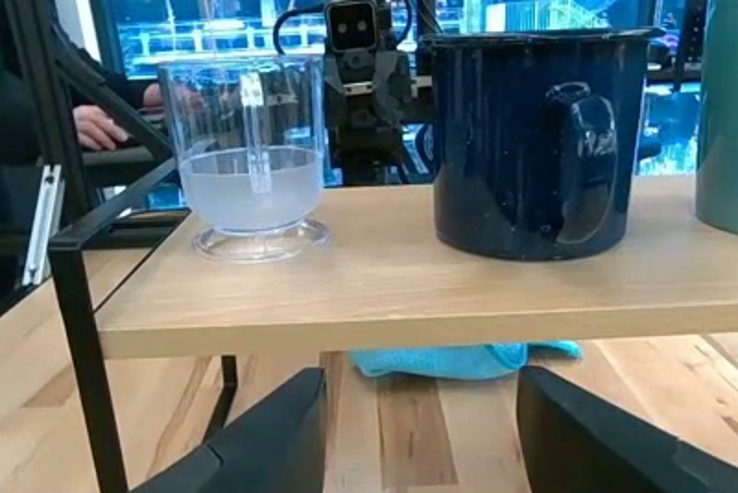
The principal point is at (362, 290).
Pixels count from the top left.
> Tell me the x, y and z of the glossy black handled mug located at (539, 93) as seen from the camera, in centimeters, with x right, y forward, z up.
(6.2, 22.0, 7.2)
